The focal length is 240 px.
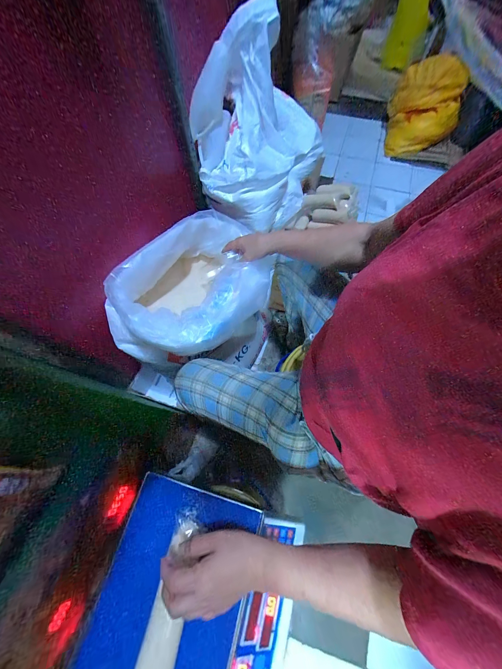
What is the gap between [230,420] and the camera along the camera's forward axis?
0.475 meters

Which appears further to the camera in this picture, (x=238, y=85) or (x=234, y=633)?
(x=238, y=85)

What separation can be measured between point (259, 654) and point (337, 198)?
3.850ft

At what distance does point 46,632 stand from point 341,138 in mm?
2088

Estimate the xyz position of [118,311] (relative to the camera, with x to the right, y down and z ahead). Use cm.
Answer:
(-25.1, -4.4, 45.9)

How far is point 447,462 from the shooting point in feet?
0.623

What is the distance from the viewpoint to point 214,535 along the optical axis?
32.4 cm

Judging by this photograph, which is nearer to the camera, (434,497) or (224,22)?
(434,497)

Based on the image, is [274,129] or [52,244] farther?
[274,129]

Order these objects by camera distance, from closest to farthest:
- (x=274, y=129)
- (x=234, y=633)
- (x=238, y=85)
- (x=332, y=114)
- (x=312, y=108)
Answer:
(x=234, y=633)
(x=238, y=85)
(x=274, y=129)
(x=312, y=108)
(x=332, y=114)

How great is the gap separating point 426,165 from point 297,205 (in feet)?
3.010

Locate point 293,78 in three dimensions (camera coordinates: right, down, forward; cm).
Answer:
(18.6, -112.9, 106.8)

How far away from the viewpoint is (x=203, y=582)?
0.938ft

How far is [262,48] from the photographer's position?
0.636 m

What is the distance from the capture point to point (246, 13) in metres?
0.570

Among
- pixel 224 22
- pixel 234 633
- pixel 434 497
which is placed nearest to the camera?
pixel 434 497

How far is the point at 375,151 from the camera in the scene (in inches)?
56.19

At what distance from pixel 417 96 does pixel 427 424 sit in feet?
5.893

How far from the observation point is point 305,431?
43.2cm

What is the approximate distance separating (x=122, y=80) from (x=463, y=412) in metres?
0.751

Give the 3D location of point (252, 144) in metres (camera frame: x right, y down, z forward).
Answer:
(0.003, -0.541, 0.689)

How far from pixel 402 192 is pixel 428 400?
4.908 ft

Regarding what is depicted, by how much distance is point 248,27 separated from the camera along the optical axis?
58.6 centimetres
